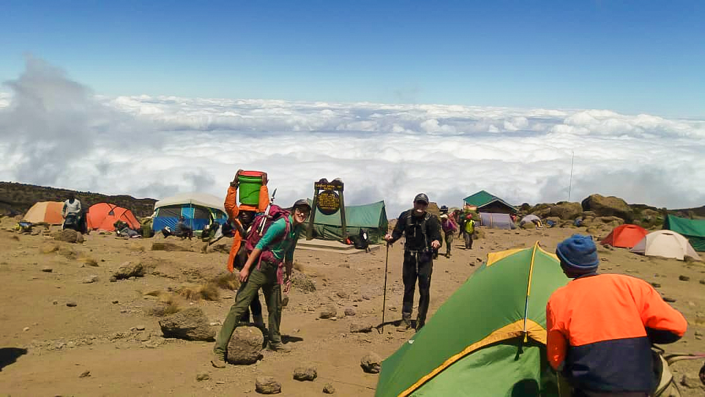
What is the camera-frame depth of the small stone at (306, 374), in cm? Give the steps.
Edge pixels: (292, 374), (317, 374)
Actual size across the line of sight ≈ 27.0 cm
Size in the image = 317 − 292 = 25 px
Focal length ≈ 580 px
Distance = focal length × actual size / size in the image = 580 × 27.0 / 25 = 626.4 cm
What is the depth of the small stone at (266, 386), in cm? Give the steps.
Edge pixels: (254, 385), (281, 385)
Actual size across the line of sight ≈ 26.9 cm
Size in the image = 281 − 254 = 27 px
Distance = focal length × actual size / size in the image = 580 × 26.9 / 27 = 577.9 cm
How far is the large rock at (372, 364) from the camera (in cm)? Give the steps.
Edge pixels: (359, 364), (381, 364)
Actual size across the line of sight ≈ 25.7 cm
Size in the image = 381 − 359 = 22 px
Distance = focal length × actual size / size in the image = 580 × 25.7 / 22 = 677.5 cm
